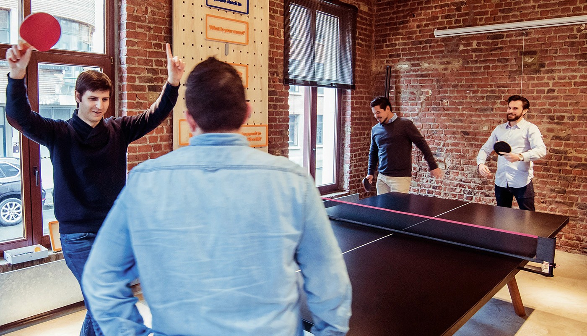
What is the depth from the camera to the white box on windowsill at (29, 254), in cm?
325.2
